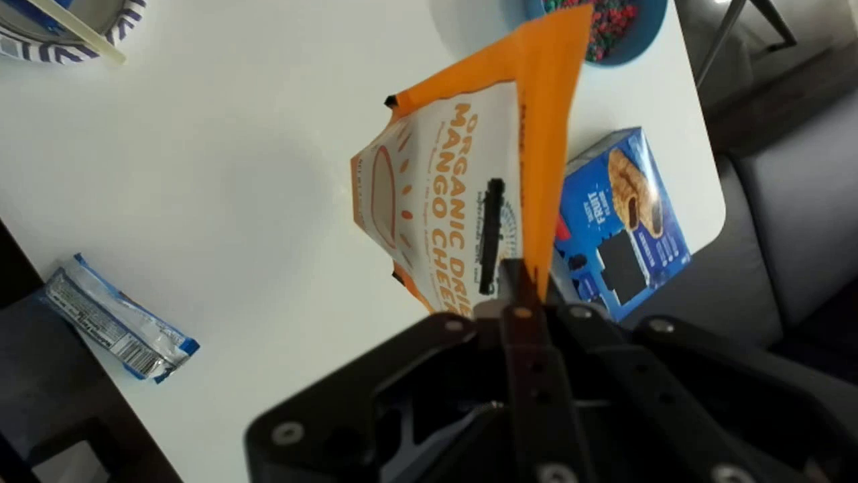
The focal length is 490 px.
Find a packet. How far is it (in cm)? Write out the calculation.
Location: (141, 339)
Opposite edges: (53, 274), (178, 368)
Size in pixels = √((178 - 53)² + (368 - 274)²) = 156 px
True size ≈ 13.0 cm
Distance from the camera = focal length × true size / size in pixels = 490 × 13.0 / 156 = 40.8 cm
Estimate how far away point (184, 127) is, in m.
0.451
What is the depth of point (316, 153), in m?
0.501
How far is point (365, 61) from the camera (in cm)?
51.1
